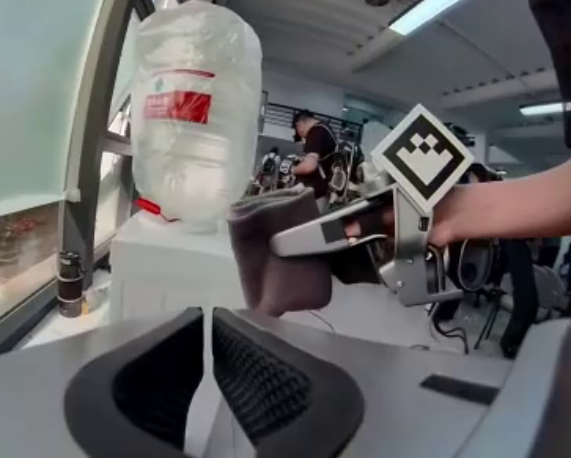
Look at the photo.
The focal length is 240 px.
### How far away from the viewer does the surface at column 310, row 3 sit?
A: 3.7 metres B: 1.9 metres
B

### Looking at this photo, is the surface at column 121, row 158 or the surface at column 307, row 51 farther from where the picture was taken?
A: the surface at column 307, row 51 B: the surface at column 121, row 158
A

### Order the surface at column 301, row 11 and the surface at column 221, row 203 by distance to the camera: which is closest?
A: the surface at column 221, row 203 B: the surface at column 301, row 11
A

